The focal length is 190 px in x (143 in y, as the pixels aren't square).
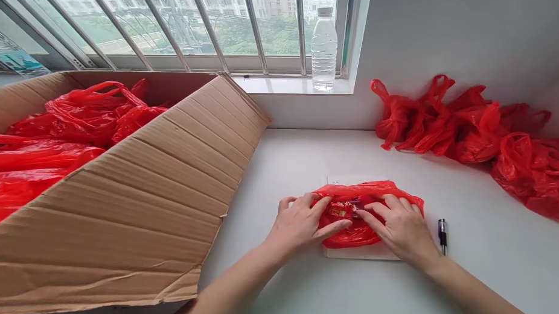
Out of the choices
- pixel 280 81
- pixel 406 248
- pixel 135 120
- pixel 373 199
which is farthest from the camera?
pixel 280 81

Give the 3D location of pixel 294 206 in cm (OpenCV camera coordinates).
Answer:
(3.0, 11.7, 34.6)

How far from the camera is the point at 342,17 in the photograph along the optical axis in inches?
19.71

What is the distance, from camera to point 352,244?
1.000ft

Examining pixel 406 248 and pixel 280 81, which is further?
pixel 280 81

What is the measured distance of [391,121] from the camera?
1.543 ft

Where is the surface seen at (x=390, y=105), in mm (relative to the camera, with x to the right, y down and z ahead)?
(290, -180, 447)

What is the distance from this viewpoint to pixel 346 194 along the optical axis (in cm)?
35.0

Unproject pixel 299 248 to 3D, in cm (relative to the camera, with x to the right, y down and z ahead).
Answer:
(3.1, 17.4, 28.2)

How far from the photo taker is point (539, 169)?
0.943ft

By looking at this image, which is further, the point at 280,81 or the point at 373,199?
the point at 280,81

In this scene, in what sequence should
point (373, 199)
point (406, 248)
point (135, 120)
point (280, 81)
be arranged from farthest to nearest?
1. point (280, 81)
2. point (135, 120)
3. point (373, 199)
4. point (406, 248)

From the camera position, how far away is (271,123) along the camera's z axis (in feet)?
1.89

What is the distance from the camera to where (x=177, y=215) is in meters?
0.30

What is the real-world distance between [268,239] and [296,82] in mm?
620

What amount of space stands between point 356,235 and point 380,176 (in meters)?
0.29

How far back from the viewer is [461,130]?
0.43 meters

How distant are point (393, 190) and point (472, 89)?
431mm

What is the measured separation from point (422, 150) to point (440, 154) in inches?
1.73

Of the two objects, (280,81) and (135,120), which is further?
(280,81)

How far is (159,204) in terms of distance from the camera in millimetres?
284

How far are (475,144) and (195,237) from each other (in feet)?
2.08

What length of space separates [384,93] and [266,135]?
14.28 inches
